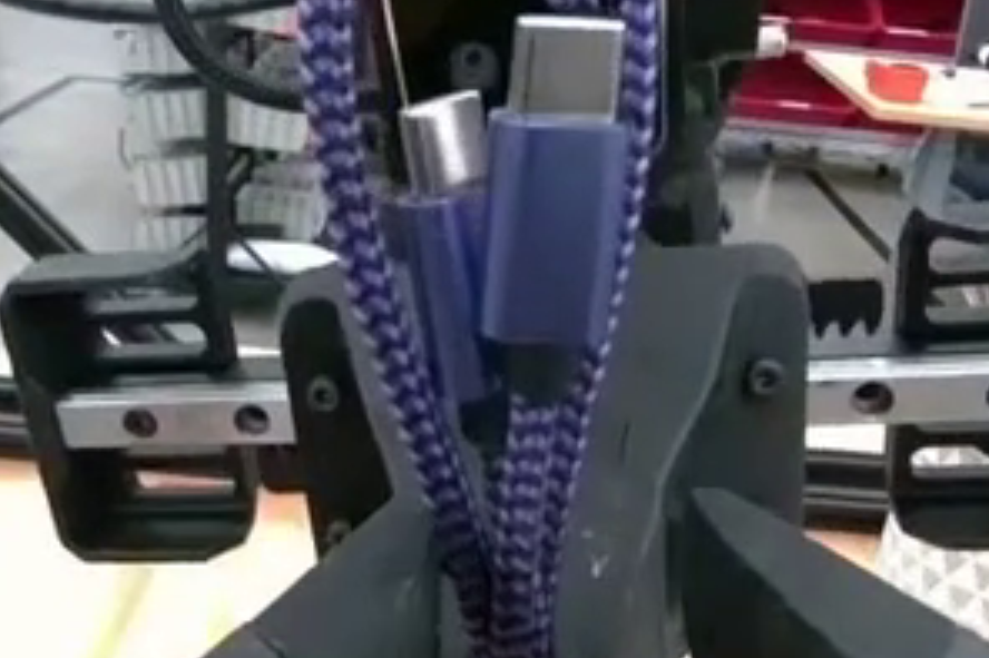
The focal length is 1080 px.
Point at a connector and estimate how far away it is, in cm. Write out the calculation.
Position in the image: (556, 212)
Endpoints: (547, 347), (567, 17)
Apparent size = √((567 − 547)² + (347 − 17)²) = 331 px
Real size ≈ 2.6 cm
Depth = focal length × real size ÷ apparent size = 1080 × 2.6 ÷ 331 = 8.5 cm
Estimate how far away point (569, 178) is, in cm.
8.2
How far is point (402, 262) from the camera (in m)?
0.088
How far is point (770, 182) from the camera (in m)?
4.136
